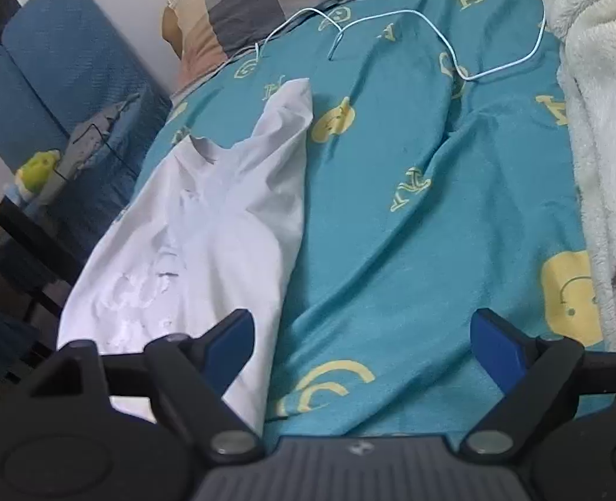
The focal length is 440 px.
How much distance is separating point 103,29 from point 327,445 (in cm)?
148.8

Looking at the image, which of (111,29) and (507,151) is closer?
(507,151)

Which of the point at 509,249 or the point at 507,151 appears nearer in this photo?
the point at 509,249

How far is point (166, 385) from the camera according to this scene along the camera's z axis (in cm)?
7.6

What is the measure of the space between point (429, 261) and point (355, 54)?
41.2cm

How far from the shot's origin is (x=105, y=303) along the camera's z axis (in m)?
0.508

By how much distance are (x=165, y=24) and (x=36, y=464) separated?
129.8cm

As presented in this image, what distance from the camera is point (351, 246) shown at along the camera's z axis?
1.212 feet

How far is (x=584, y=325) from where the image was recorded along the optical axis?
0.245 m

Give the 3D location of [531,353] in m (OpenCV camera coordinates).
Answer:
(0.050, 0.024, 0.088)

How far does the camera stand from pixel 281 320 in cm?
35.4

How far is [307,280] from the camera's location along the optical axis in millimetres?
373

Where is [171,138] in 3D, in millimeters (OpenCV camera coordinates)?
(-268, -209, 799)

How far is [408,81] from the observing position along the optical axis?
0.496m

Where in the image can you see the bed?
(415,176)

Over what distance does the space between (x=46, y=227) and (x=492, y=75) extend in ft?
3.878

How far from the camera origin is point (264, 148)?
0.449m

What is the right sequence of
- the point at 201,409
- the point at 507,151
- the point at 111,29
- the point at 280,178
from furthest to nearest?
the point at 111,29
the point at 280,178
the point at 507,151
the point at 201,409
